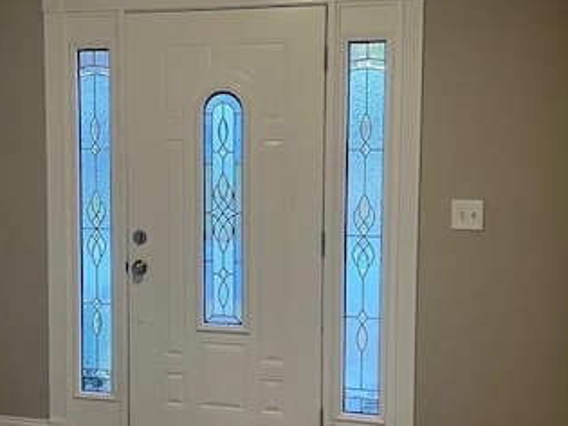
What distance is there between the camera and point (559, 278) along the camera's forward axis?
12.0 feet

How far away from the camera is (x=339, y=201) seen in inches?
150

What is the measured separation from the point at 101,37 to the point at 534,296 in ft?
6.94

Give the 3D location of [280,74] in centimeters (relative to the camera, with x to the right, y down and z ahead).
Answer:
(-2, -57, 383)

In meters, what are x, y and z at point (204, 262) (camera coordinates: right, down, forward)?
(-0.35, 0.22, 3.98)

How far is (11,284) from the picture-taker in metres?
4.17

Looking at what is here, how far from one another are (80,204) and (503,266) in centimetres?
185

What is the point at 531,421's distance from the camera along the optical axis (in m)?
3.74

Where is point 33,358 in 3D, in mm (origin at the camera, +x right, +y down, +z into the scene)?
(-1174, 680, 4186)

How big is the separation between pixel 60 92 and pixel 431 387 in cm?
205

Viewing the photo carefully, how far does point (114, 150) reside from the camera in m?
4.01

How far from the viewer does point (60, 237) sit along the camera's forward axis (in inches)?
161

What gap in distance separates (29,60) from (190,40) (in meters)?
0.76

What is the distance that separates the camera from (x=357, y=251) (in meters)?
3.84

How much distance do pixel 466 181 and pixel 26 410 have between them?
89.2 inches

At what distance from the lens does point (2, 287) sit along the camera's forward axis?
4.19 meters

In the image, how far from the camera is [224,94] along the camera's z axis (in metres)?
3.90

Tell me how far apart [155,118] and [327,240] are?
3.00ft
